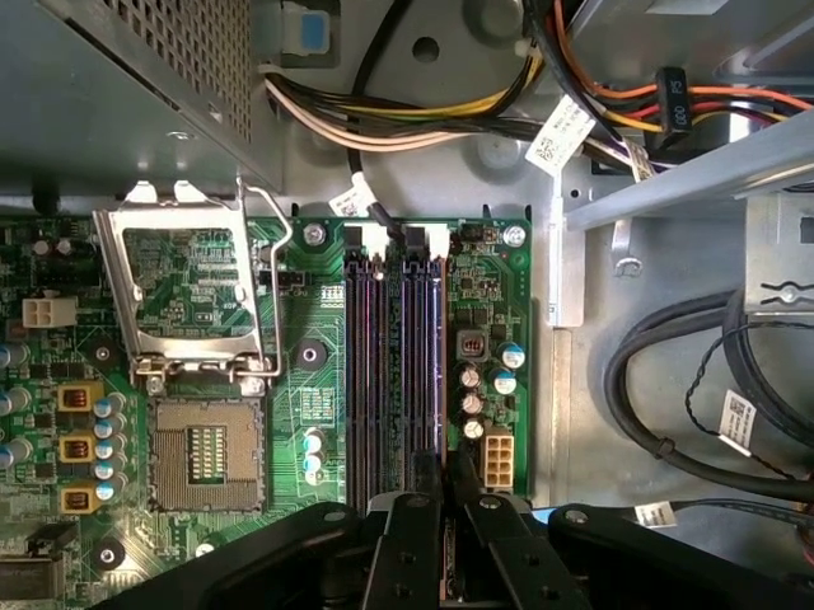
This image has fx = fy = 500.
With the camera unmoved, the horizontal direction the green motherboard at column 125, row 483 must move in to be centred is right.
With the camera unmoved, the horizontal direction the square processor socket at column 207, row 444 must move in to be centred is right.
